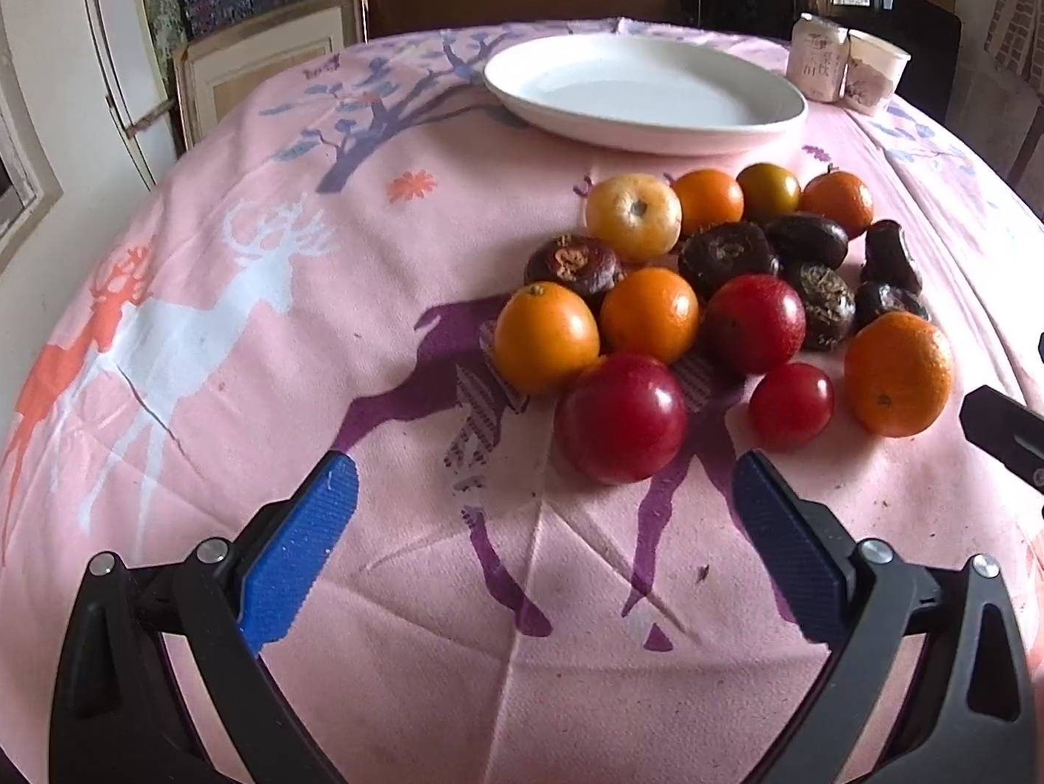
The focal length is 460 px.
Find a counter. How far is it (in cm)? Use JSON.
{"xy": [254, 301], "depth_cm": 20.1}
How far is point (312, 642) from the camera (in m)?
0.103
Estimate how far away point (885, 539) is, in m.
0.113
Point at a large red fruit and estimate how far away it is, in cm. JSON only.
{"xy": [620, 417], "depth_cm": 12.2}
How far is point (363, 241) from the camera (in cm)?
22.9
